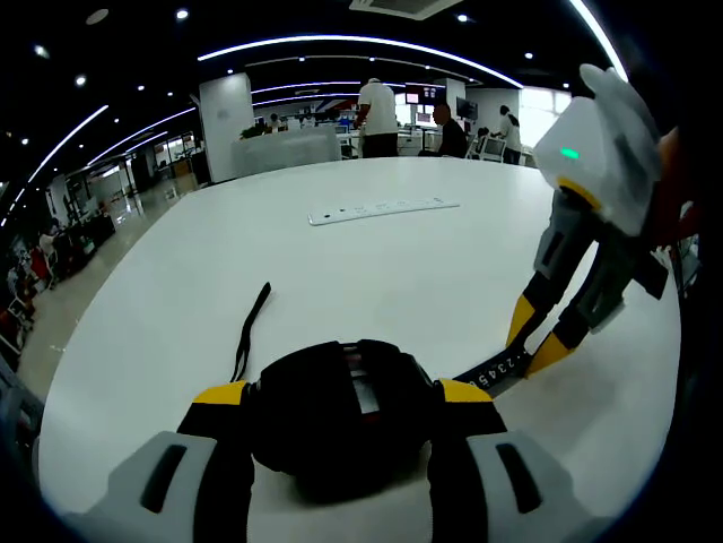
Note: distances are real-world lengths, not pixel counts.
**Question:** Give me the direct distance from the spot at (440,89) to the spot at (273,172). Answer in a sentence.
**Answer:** A string stretched from the spot at (440,89) to the spot at (273,172) would measure 320.2 cm.

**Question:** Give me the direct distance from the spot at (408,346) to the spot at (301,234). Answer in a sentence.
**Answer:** A string stretched from the spot at (408,346) to the spot at (301,234) would measure 24.1 cm.

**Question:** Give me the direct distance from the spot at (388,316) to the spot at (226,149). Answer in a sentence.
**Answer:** A string stretched from the spot at (388,316) to the spot at (226,149) would measure 531.0 cm.

